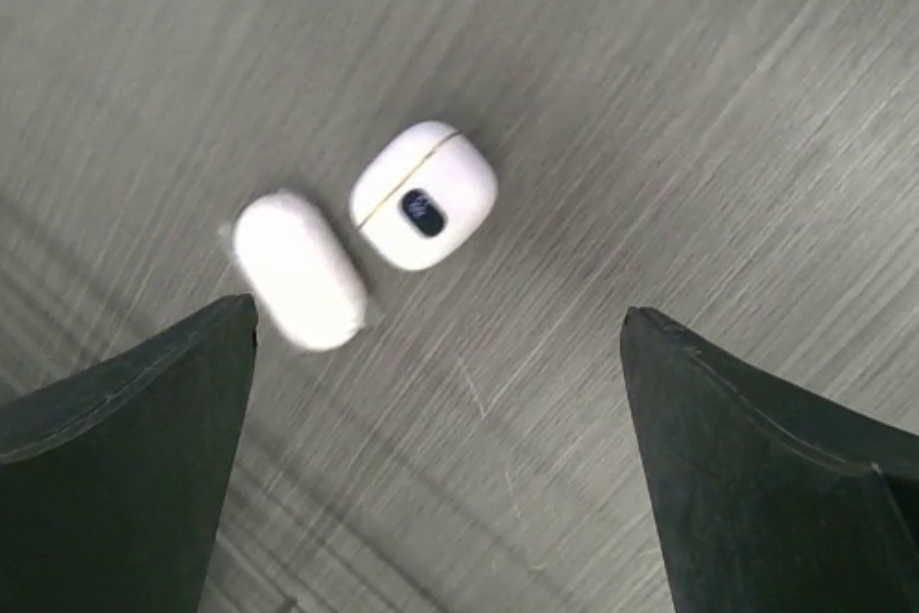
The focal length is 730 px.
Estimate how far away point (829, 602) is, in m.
0.070
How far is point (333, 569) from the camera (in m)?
0.329
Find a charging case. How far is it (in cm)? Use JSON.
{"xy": [423, 194], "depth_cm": 25.9}
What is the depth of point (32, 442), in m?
0.075
